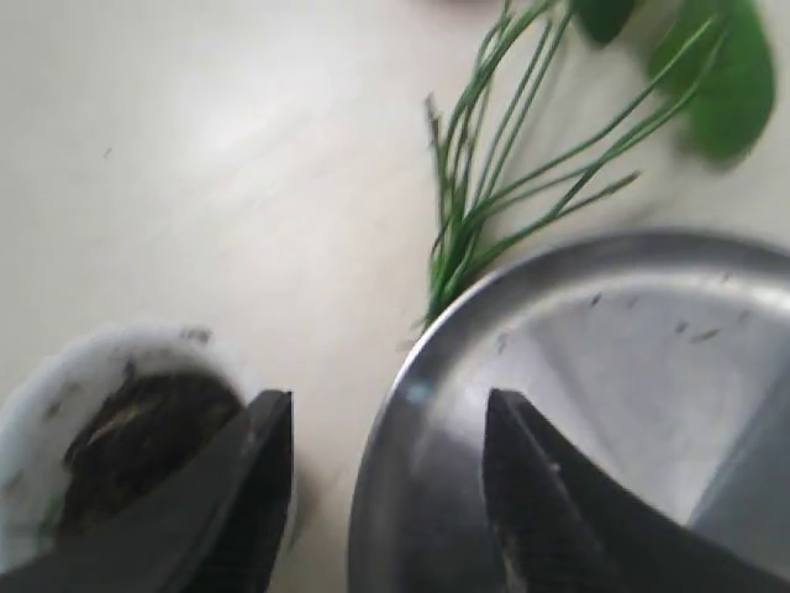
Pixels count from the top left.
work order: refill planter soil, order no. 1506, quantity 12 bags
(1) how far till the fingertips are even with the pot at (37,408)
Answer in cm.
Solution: 9.9
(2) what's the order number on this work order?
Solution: order no. 1506
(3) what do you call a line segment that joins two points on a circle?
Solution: a chord
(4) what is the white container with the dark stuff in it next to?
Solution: it's next to the round silver metal object.
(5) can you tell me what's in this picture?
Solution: a pale surface seen from above with a round silver metal object, a white container holding something dark, and some green stems and leaves, with two dark gripper fingers at the bottom.
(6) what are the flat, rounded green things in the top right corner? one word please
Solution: leaves
